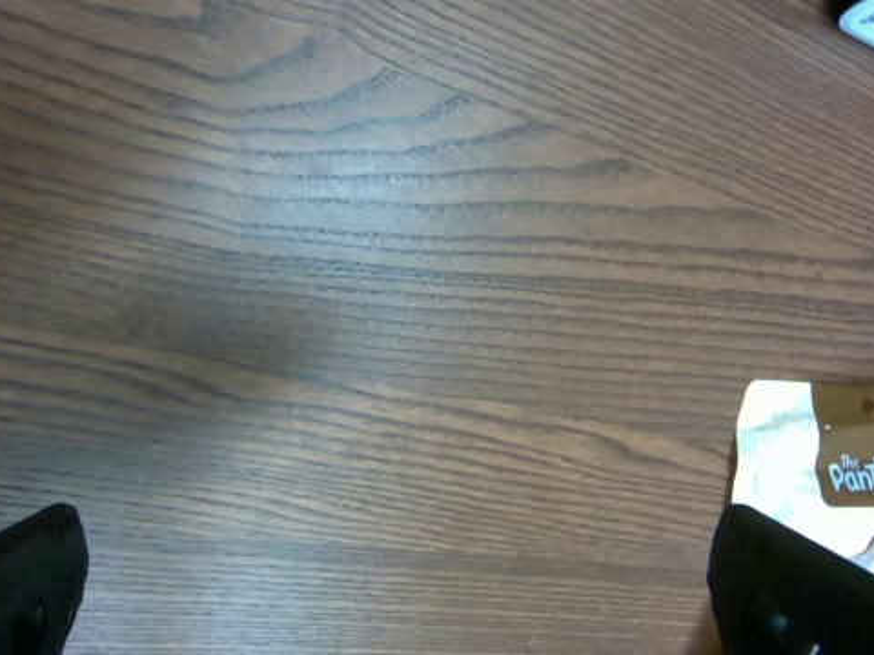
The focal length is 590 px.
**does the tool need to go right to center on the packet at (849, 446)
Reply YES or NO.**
YES

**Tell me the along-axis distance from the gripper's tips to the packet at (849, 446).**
Around 19.0 centimetres

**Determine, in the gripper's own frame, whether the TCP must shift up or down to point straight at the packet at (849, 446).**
Down

